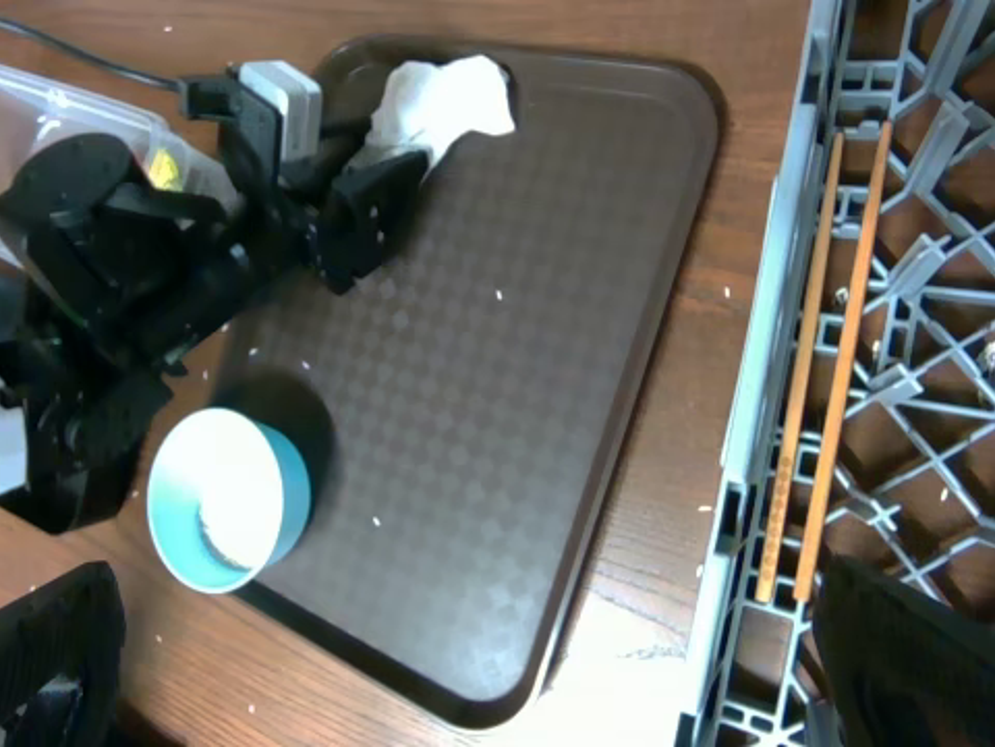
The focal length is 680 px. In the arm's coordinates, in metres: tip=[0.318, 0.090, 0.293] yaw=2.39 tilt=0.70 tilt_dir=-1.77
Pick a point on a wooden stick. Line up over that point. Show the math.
Wooden stick: at (805, 579)
Spot straight below the gripper: (699, 509)
Error right in the image ≈ 0.043 m
Error up in the image ≈ 0.006 m (measured in the arm's xy plane; from this camera angle, the point appears below the landing spot)
Image right, in the arm's axes = (cos(yaw), sin(yaw)) = (cos(2.39), sin(2.39)) = (-0.731, 0.683)
Image up, in the arm's axes = (-sin(yaw), cos(yaw)) = (-0.683, -0.731)
Move = error right × image right + error up × image up = 0.043 × (-0.731, 0.683) + 0.006 × (-0.683, -0.731) = (-0.036, 0.025) m
Goal = tip + move = (0.318, 0.090) + (-0.036, 0.025) = (0.282, 0.115) m
Length of the move = √((-0.036)² + 0.025²) = 0.044 m
Lined up before the move (within 0.02 m)? 0.044 ≥ 0.02, so no
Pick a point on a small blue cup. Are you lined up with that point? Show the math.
Small blue cup: at (224, 459)
Spot straight below the gripper: (699, 509)
Error right in the image ≈ -0.319 m
Error up in the image ≈ 0.028 m
Image right, in the arm's axes = (cos(yaw), sin(yaw)) = (cos(2.39), sin(2.39)) = (-0.731, 0.683)
Image up, in the arm's axes = (-sin(yaw), cos(yaw)) = (-0.683, -0.731)
Move = error right × image right + error up × image up = -0.319 × (-0.731, 0.683) + 0.028 × (-0.683, -0.731) = (0.214, -0.238) m
Goal = tip + move = (0.318, 0.090) + (0.214, -0.238) = (0.532, -0.148) m
Length of the move = √(0.214² + (-0.238)²) = 0.320 m
Lined up (within 0.02 m)? 0.320 ≥ 0.02, so no
